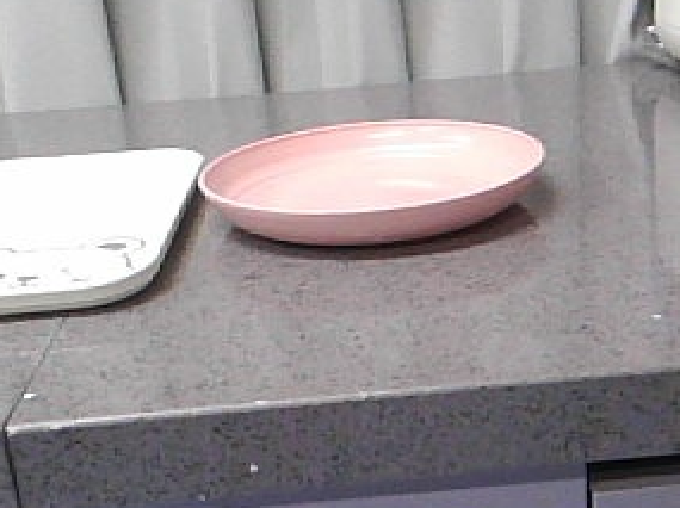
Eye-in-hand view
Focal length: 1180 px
Query: Depth estimate for the surface at x=270, y=101, please. Measure in centimeters. Round it.
Result: about 105 cm
Query: If you measured straight from the surface at x=101, y=129 to the surface at x=270, y=101 with a ruler, what would you get? Measure in centimeters. Round it.
Result: about 15 cm
Query: Looking at this photo, what's the depth of the surface at x=328, y=344? Measure in centimeters. Round it.
Result: about 51 cm
